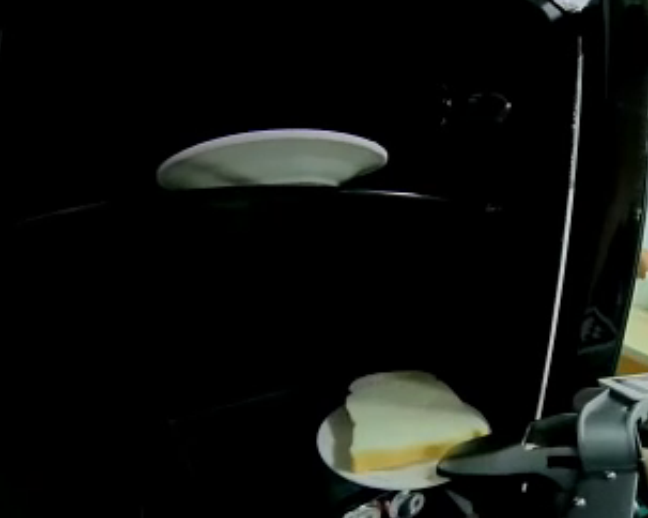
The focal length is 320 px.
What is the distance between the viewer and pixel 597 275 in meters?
0.184

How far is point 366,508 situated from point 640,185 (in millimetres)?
454

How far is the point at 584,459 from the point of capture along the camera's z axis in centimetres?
9.3

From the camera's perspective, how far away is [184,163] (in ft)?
0.542

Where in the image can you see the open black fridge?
(90,317)

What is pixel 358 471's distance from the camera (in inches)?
8.11

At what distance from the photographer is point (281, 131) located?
0.484ft

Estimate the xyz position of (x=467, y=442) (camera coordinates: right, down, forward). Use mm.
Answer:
(94, 126, 185)

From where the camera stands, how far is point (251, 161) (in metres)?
0.164

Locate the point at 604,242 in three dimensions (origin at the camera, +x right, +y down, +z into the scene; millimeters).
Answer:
(194, -27, 181)

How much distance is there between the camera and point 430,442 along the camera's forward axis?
20.3cm

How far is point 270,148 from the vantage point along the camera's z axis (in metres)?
0.155
